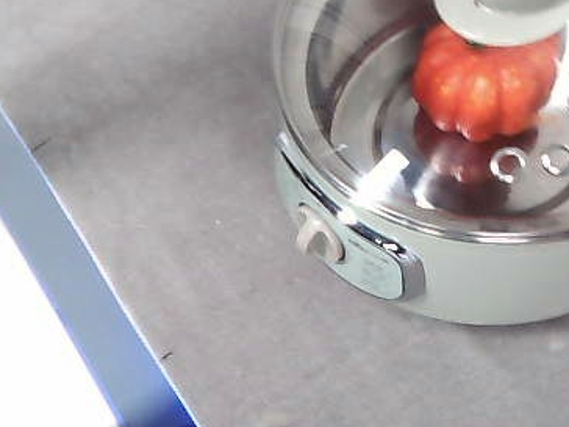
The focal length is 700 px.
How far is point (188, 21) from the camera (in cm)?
59.7
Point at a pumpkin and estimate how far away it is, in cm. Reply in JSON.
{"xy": [479, 91], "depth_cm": 39.6}
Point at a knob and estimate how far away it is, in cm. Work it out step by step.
Location: (316, 236)
Opposite edges: (299, 227), (343, 248)
Span in the image = √((343 − 299)² + (248 − 227)²) = 49 px
Actual span ≈ 2.8 cm
Distance from the camera = focal length × actual span / span in the image = 700 × 2.8 / 49 = 40.0 cm
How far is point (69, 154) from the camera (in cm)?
57.8
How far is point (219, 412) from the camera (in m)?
0.472
